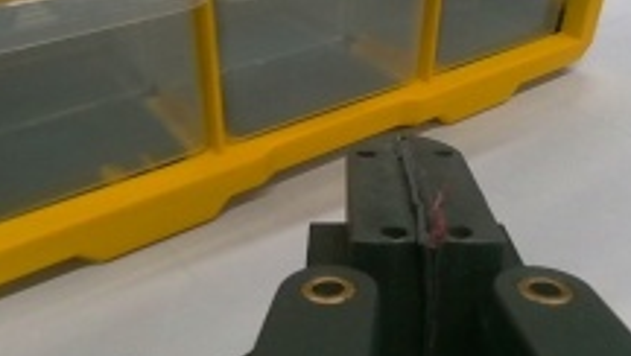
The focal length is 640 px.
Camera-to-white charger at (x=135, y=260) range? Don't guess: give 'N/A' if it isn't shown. N/A
Can the camera see the organizer right now? Write 1 for yes and 0 for no. 1
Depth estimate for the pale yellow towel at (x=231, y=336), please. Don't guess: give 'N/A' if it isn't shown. N/A
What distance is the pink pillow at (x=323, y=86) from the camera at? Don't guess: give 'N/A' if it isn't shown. N/A
